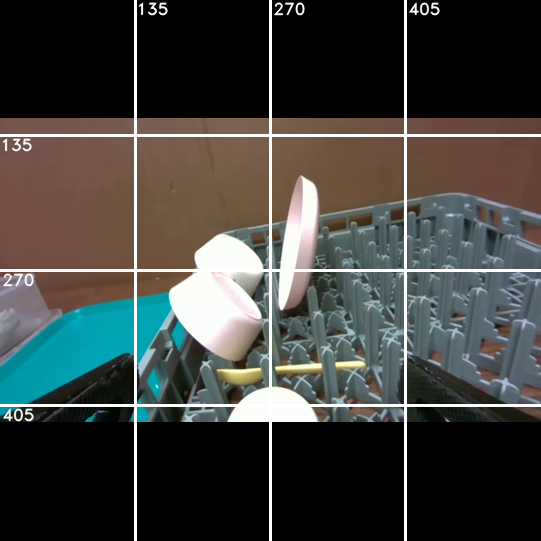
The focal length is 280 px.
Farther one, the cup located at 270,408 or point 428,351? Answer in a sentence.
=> Point 428,351 sits farther back.
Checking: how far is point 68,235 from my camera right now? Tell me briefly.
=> Close to 0.679m.
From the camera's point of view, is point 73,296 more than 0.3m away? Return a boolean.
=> true
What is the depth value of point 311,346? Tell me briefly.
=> Somewhere near 0.352m.
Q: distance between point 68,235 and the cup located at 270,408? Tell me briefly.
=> 0.735m
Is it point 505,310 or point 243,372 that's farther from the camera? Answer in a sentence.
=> Point 505,310 sits farther back.
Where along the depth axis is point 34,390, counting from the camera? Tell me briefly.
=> Estimated at 0.388m.
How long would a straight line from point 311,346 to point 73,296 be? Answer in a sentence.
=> It's about 0.646m.
